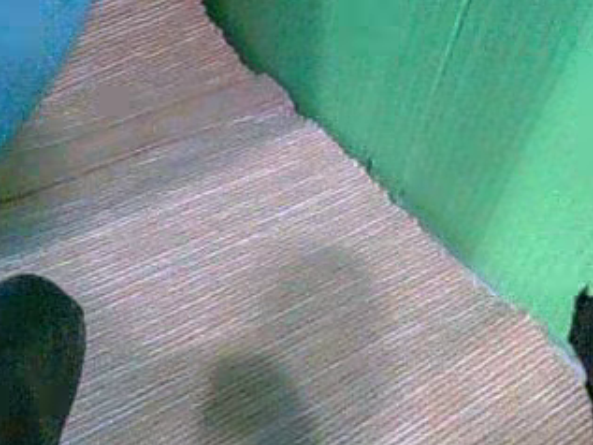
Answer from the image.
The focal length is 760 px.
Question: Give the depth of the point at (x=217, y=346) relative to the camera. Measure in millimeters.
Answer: Approx. 153 mm

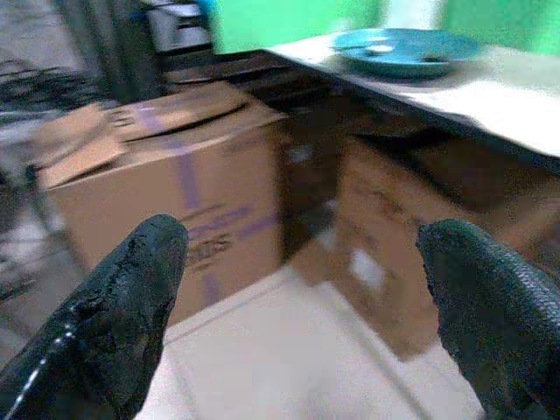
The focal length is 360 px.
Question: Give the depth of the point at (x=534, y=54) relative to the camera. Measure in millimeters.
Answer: Approx. 567 mm

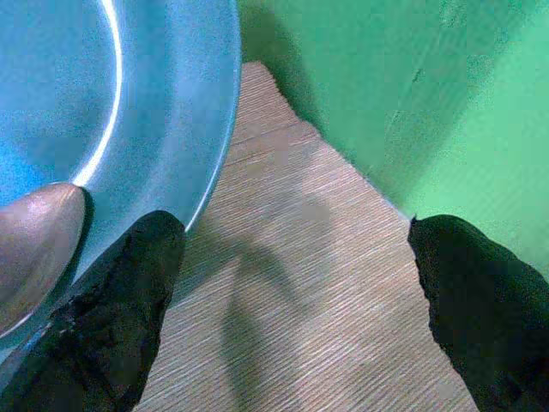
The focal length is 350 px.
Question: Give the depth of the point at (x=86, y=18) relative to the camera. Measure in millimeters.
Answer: Approx. 128 mm

